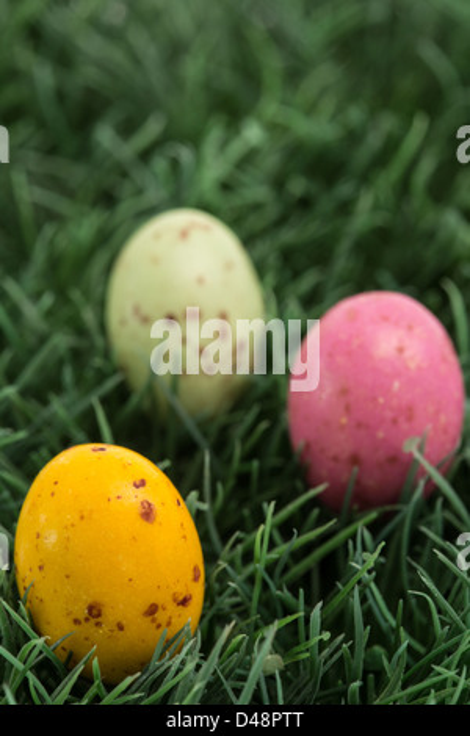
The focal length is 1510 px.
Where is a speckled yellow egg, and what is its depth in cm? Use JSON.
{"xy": [108, 558], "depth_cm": 18.6}
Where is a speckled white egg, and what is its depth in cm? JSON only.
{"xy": [173, 298], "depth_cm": 22.7}
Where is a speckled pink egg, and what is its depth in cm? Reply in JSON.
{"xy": [376, 398], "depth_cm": 21.0}
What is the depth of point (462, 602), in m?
0.204
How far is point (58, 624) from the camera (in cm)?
18.9
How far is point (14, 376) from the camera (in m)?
0.248
